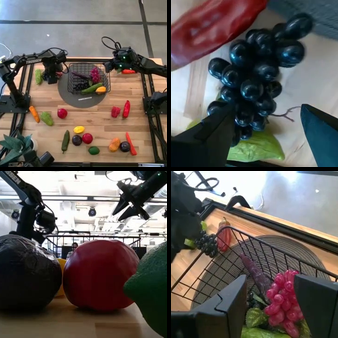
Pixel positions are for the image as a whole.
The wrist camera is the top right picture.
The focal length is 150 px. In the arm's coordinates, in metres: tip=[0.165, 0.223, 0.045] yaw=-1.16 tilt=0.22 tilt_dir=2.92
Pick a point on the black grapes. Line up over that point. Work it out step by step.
Black grapes: pixel (256, 76)
Where the gripper would land: (272, 98)
Gap right in the picture ≈ -0.012 m
Gap up in the picture ≈ 0.022 m
Picture right, in the arm's axes = (cos(yaw), sin(yaw)) = (cos(-1.16), sin(-1.16)) = (0.399, -0.917)
Picture up, in the arm's axes = (-sin(yaw), cos(yaw)) = (0.917, 0.399)
Move = gap right · picture right + gap up · picture up = -0.012 · (0.399, -0.917) + 0.022 · (0.917, 0.399) = (0.015, 0.020) m
New position = tip + move = (0.165, 0.223) + (0.015, 0.020) = (0.180, 0.243) m
Distance to move = √(0.015² + 0.020²) = 0.025 m
Lined up to begin with (within 0.02 m)? 0.025 ≥ 0.02, so no
